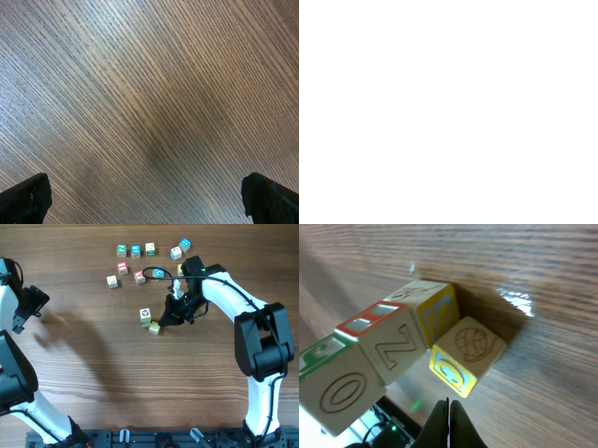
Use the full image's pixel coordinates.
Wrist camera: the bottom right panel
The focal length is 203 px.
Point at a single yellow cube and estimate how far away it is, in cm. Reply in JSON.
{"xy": [466, 357], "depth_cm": 10.3}
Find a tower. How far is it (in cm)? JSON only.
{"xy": [376, 342], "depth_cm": 9.0}
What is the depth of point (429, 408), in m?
0.30
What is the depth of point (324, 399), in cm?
7.8
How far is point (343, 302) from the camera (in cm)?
27.2
